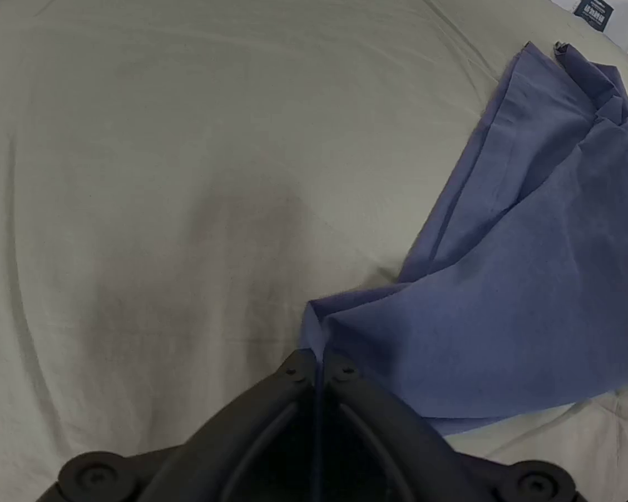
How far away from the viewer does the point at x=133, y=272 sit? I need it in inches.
4.5 inches.

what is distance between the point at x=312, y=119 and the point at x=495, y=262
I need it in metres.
0.125 metres.

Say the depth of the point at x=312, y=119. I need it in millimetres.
158 millimetres.

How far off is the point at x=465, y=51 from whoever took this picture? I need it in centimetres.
22.4 centimetres.

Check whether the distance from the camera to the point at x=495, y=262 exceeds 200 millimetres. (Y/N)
N.

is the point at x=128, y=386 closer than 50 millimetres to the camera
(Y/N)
N.

